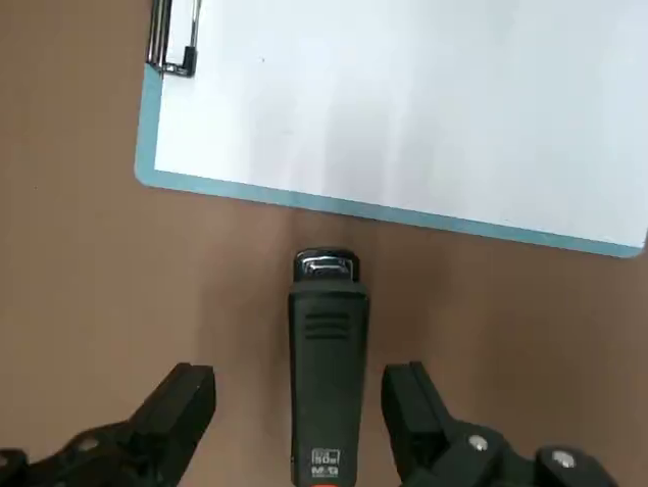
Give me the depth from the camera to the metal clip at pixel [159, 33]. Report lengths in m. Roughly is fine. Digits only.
0.22
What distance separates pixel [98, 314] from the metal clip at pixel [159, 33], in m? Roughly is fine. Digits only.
0.17
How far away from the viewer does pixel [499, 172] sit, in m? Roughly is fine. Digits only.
0.23
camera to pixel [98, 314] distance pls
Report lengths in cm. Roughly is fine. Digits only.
24
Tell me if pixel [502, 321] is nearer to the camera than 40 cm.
Yes
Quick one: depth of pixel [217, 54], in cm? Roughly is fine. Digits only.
22
